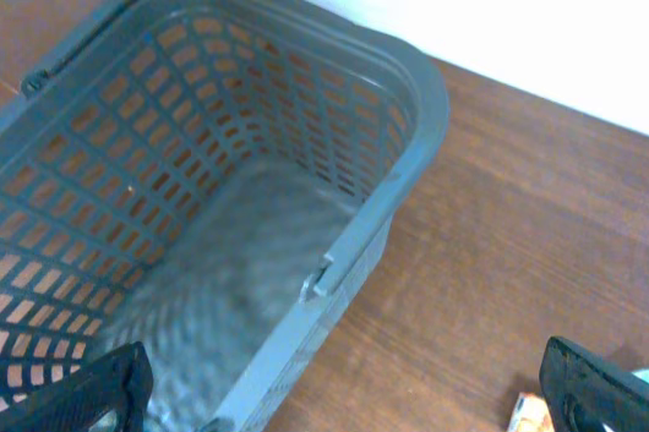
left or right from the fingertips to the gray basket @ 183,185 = left
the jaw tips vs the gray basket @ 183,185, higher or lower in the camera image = lower
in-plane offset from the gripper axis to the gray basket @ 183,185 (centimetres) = left: 19.9, then down: 9.8
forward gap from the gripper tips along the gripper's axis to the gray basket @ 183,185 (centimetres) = 37.5
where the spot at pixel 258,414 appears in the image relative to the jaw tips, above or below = below
